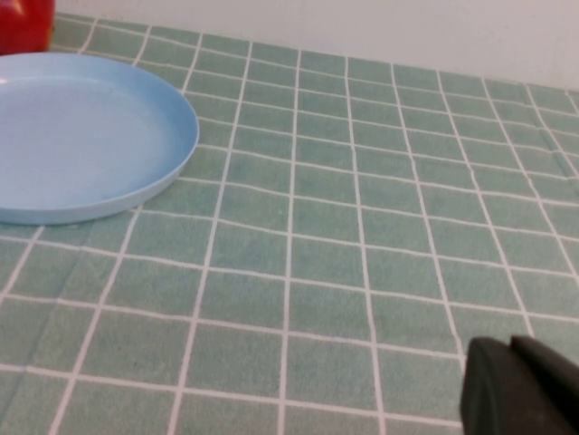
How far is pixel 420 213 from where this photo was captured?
41.4 cm

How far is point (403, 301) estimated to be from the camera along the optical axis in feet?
1.148

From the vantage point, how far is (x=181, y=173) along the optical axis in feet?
1.307

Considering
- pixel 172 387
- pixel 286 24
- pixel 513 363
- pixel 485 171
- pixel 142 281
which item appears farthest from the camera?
pixel 286 24

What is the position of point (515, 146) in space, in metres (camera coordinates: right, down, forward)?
(0.216, -0.072, 0.511)

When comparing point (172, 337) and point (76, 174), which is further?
point (76, 174)

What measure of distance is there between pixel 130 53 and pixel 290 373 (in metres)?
0.348

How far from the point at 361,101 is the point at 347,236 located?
0.188 meters

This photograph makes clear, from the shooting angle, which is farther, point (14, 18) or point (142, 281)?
point (14, 18)

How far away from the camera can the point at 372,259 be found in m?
0.370

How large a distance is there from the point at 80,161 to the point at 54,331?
0.450ft

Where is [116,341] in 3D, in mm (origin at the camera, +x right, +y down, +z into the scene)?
(-89, 63, 295)

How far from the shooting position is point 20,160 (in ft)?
1.225

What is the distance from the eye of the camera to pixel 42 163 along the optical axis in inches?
14.76

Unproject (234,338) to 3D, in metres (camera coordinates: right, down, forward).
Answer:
(-0.027, 0.065, 0.308)

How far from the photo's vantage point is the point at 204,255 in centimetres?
34.6

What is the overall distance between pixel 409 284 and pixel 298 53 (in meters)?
0.307

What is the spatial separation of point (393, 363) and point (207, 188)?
175 millimetres

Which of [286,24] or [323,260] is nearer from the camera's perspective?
[323,260]

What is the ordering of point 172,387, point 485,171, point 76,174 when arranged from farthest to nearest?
1. point 485,171
2. point 76,174
3. point 172,387

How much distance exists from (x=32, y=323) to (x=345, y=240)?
20.1 centimetres

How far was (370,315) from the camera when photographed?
33.7 centimetres

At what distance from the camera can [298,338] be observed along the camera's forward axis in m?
0.316
